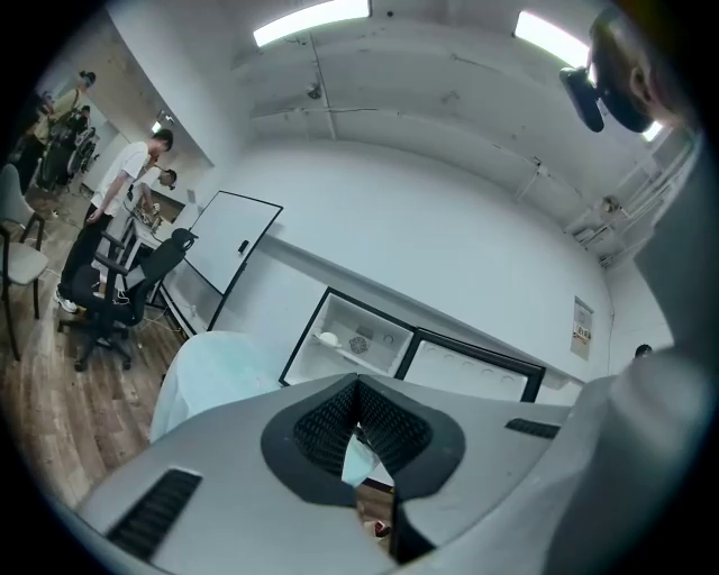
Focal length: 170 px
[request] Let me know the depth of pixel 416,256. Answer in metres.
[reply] 1.266
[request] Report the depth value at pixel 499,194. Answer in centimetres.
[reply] 140.2
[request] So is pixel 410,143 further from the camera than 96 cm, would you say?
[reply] yep
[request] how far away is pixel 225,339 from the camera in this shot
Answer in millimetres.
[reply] 755
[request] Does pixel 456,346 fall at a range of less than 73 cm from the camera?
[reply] yep
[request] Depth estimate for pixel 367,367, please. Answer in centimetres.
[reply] 66.5
